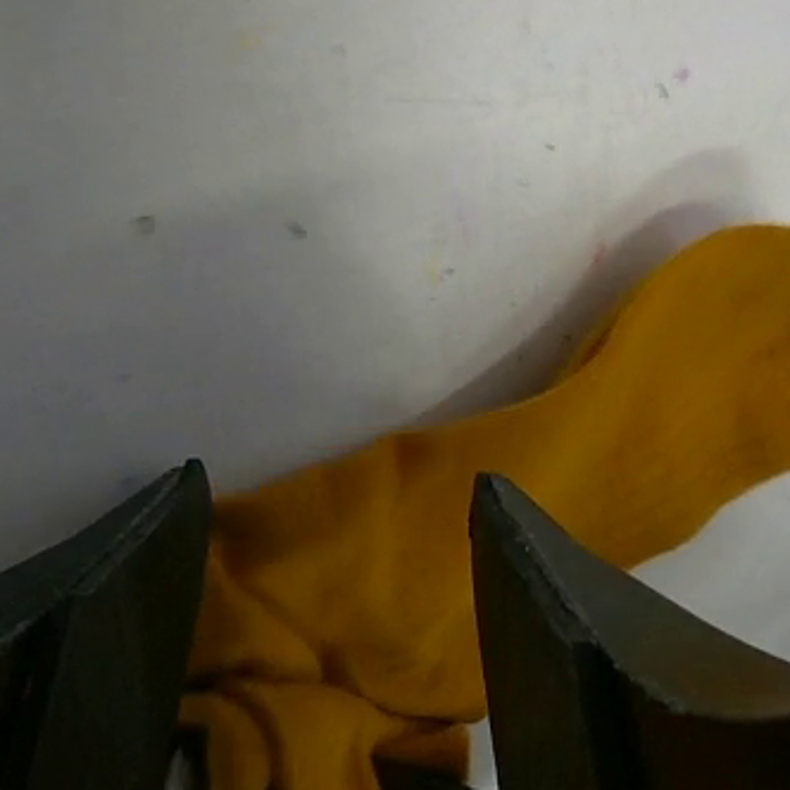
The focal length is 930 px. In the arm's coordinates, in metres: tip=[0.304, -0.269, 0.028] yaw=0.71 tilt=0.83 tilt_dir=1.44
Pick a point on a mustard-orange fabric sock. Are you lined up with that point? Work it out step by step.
Mustard-orange fabric sock: at (736, 367)
Where the gripper would land, going straight down: (273, 452)
Gap right in the image ≈ 0.116 m
Gap up in the image ≈ -0.005 m (as if seen from straight overhead; perspective puts the point's pixel above the landing spot)
Image right, in the arm's axes = (cos(yaw), sin(yaw)) = (cos(0.71), sin(0.71)) = (0.758, 0.652)
Image up, in the arm's axes = (-sin(yaw), cos(yaw)) = (-0.652, 0.758)
Move = gap right * image right + gap up * image up = 0.116 * (0.758, 0.652) + (-0.005) * (-0.652, 0.758) = (0.091, 0.072) m
New position = tip + move = (0.304, -0.269) + (0.091, 0.072) = (0.395, -0.197) m
Length of the move = sqrt(0.091^2 + 0.072^2) = 0.116 m
Lined up (within 0.02 m)? 0.116 >= 0.02, so no
